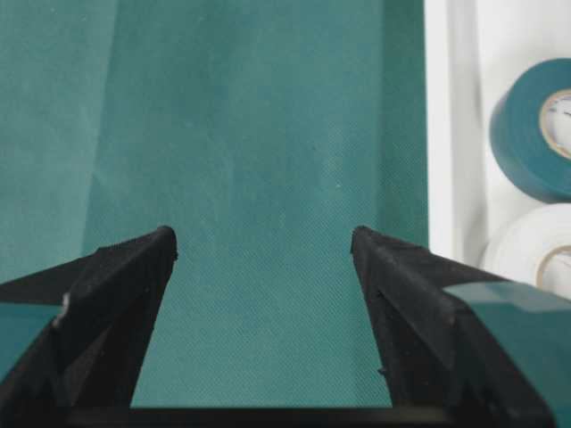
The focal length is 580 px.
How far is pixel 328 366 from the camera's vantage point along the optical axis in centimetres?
26.4

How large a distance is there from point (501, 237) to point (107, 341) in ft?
0.664

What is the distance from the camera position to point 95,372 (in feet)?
0.390

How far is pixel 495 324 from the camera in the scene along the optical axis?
0.278ft

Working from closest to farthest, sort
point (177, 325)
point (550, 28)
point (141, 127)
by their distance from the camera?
point (177, 325) → point (141, 127) → point (550, 28)

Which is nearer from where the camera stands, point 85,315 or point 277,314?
point 85,315

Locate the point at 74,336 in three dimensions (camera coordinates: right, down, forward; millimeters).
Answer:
(-35, 19, 97)

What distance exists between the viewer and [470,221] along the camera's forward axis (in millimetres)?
284

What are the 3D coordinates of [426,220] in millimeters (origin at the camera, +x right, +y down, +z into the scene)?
(71, -1, 285)

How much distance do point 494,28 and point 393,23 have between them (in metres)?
0.055

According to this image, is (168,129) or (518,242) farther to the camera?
(168,129)

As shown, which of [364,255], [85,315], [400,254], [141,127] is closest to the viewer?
[85,315]

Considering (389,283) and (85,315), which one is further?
(389,283)

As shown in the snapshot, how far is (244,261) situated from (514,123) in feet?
0.480

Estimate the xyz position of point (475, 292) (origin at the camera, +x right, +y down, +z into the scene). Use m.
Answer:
(0.032, 0.012, 0.097)

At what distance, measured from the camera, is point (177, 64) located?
298 mm

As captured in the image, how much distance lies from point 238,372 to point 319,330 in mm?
41

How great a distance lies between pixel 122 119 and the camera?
0.944 ft

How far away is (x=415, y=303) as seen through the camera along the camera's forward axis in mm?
110

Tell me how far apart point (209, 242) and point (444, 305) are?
7.47 inches

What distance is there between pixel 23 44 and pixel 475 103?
0.234 m

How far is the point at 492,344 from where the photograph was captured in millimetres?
81

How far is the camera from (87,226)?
272 mm
